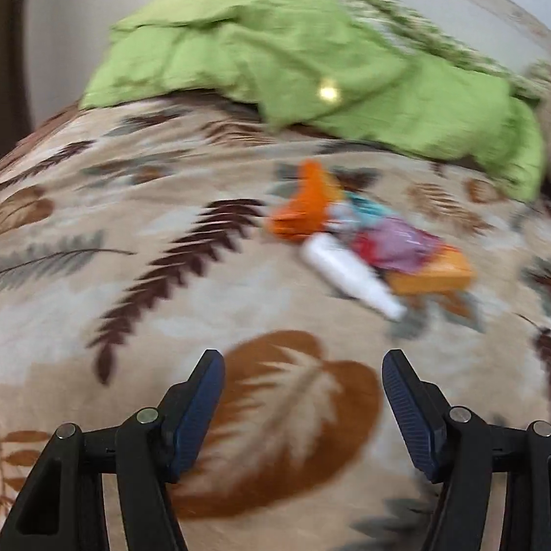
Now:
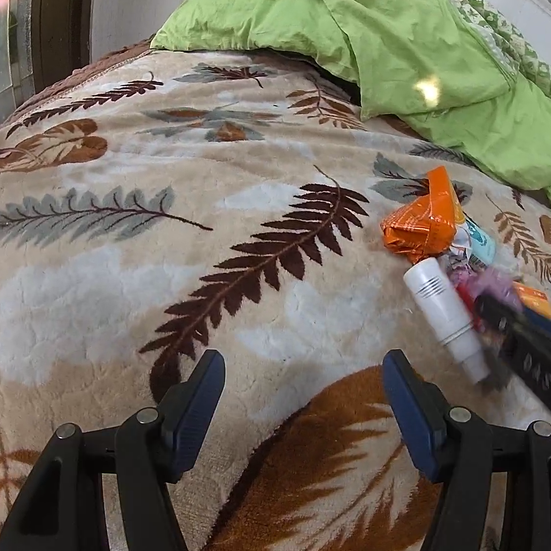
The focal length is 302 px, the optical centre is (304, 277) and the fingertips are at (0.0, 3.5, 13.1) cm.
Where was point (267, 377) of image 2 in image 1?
[176, 351]
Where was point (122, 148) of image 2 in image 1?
[66, 204]
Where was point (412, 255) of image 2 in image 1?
[303, 239]
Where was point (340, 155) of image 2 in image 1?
[240, 172]
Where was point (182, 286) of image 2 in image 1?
[113, 297]
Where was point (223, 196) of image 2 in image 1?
[143, 226]
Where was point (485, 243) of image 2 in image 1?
[383, 215]
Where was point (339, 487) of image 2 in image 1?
[241, 431]
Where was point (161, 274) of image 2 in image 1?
[99, 292]
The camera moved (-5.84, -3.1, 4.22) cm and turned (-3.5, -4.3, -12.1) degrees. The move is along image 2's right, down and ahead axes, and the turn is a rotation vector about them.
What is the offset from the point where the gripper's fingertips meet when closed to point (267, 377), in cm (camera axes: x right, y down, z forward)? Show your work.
Same point in image 1: (176, 351)
Lens distortion: too large to triangulate
Estimated depth ≈ 14.8 cm
Right of the camera ≈ -1.9 cm
Down from the camera ≈ 5.1 cm
Offset = (right, down, depth) - fingertips = (-1.9, 5.1, 14.8) - (0.0, 3.5, 13.1) = (-1.9, 1.6, 1.7) cm
Between the fingers? no
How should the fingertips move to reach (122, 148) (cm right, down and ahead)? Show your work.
Same point in image 1: (66, 204)
Lens distortion: too large to triangulate
Estimated depth ≈ 22.8 cm
Right of the camera ≈ -17.2 cm
Down from the camera ≈ -12.2 cm
Offset = (right, down, depth) - fingertips = (-17.2, -12.2, 22.8) - (0.0, 3.5, 13.1) = (-17.2, -15.7, 9.7) cm
Between the fingers? no
